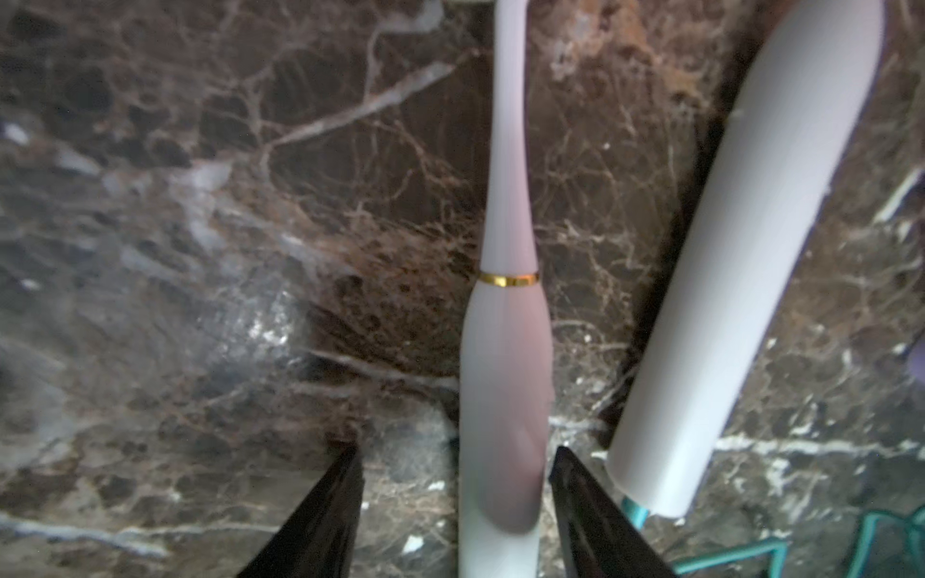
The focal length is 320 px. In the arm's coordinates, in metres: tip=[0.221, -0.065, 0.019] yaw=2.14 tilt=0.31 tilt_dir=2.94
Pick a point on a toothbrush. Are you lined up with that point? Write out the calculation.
Toothbrush: at (512, 492)
Going straight down, the gripper lands at: (454, 463)
Offset right in the picture: about 0.012 m
Offset up in the picture: about 0.003 m
Picture right, in the arm's axes = (cos(yaw), sin(yaw)) = (cos(2.14), sin(2.14)) = (-0.539, 0.842)
Picture up, in the arm's axes = (-sin(yaw), cos(yaw)) = (-0.842, -0.539)
Move = offset right * picture right + offset up * picture up = 0.012 * (-0.539, 0.842) + 0.003 * (-0.842, -0.539) = (-0.009, 0.008) m
Goal = tip + move = (0.221, -0.065) + (-0.009, 0.008) = (0.212, -0.057) m
Distance to move = sqrt((-0.009)^2 + 0.008^2) = 0.012 m
Lined up (within 0.02 m)? 0.012 < 0.02, so yes
